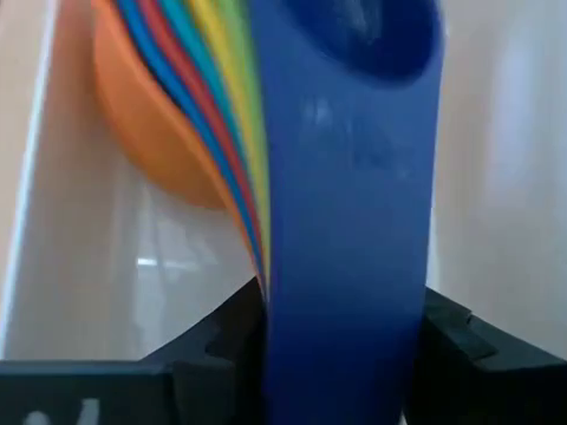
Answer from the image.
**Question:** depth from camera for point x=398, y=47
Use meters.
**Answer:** 0.067m.

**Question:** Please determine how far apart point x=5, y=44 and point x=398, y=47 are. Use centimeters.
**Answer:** 16.5cm.

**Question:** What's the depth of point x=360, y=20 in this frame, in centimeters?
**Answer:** 6.6cm.

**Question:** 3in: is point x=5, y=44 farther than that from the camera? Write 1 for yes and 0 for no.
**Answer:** 1

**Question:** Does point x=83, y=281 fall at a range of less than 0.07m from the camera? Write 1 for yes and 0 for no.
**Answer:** 0

